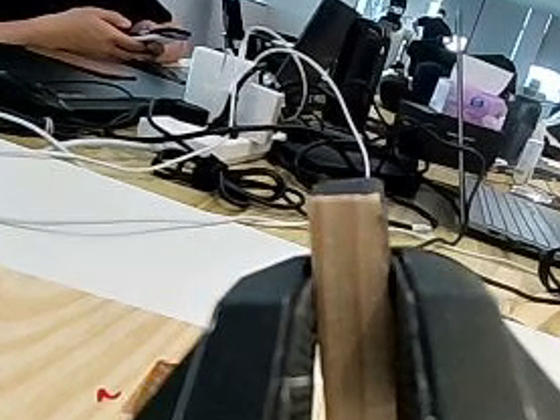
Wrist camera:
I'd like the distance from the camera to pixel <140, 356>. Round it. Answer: 9 inches.
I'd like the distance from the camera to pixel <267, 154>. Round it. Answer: 28 inches.
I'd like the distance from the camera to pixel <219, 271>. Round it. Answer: 14 inches.
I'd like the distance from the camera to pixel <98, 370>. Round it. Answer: 8 inches.
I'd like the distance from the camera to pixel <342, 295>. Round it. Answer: 4 inches.
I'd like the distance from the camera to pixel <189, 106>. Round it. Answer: 28 inches.
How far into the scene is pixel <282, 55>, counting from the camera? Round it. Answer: 29 inches.
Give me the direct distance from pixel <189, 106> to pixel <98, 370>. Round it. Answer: 21 inches.
